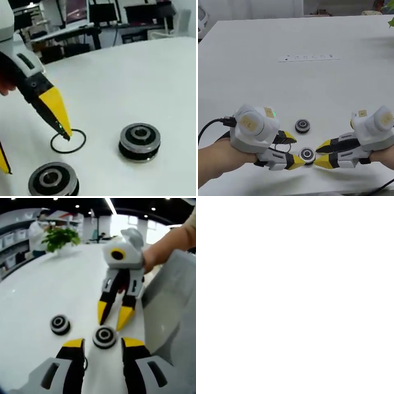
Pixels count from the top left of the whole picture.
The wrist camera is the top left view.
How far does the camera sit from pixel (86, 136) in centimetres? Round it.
Approx. 20 cm
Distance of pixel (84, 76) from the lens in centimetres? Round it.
Approx. 40 cm
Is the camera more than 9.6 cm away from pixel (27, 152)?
Yep
